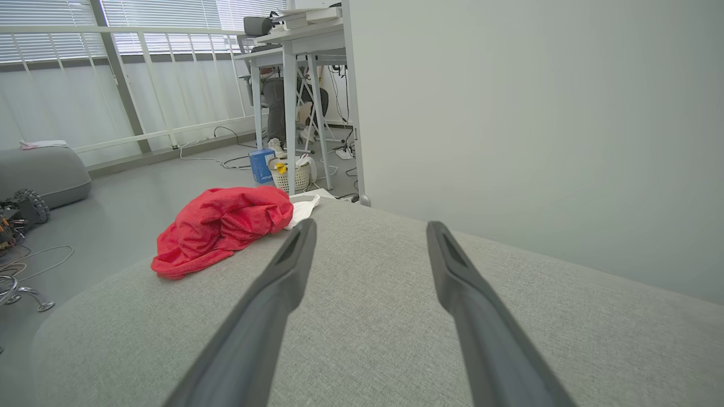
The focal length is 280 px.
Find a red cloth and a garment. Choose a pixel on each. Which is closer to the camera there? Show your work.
Red cloth: pixel (232, 215), depth ≈ 39.6 cm
Garment: pixel (272, 91), depth ≈ 207.2 cm
Depths: 39.6 < 207.2
Closer to the camera: red cloth
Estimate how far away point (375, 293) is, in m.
0.296
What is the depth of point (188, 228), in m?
0.370
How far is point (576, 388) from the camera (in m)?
0.190
